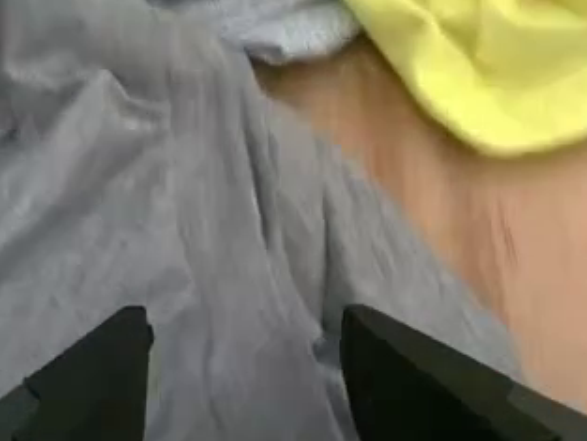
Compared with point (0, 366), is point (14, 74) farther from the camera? Yes.
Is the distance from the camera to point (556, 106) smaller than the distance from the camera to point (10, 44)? No.
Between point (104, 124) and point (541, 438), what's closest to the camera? Point (541, 438).
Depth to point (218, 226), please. 14.4 cm.
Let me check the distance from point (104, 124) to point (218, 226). 3.6 cm.
